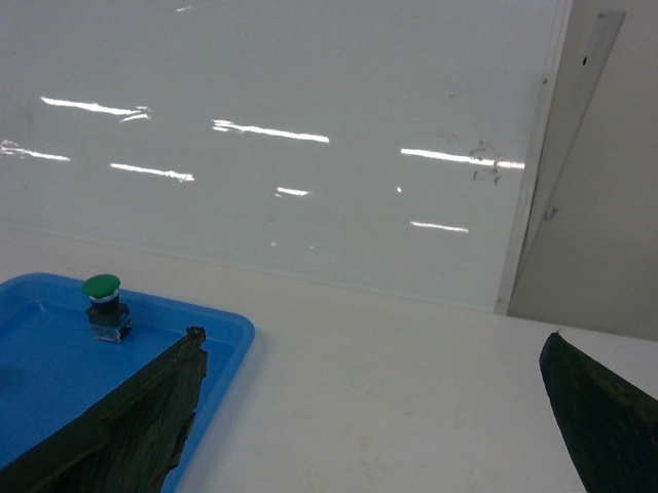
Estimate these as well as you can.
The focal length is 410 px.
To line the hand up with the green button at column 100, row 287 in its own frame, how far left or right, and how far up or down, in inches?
Left by 10.5 in / down by 7.1 in
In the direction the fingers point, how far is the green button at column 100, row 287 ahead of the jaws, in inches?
Approximately 11.2 in
